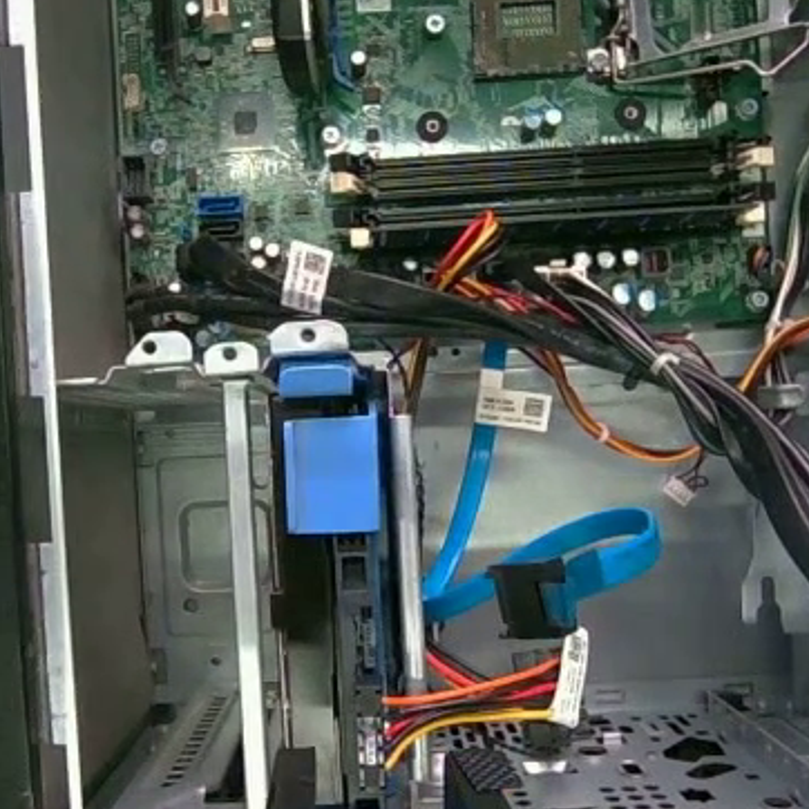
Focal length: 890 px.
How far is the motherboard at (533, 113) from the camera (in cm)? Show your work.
Physical span ≈ 24.2 cm
Endpoints: (124, 113), (763, 113)
Span in pixels = 763 - 124 = 639 px
Depth = focal length × physical span / span in pixels = 890 × 24.2 / 639 = 33.7 cm
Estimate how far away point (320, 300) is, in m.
0.270
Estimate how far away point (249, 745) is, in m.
0.205
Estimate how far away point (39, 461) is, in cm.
19.3
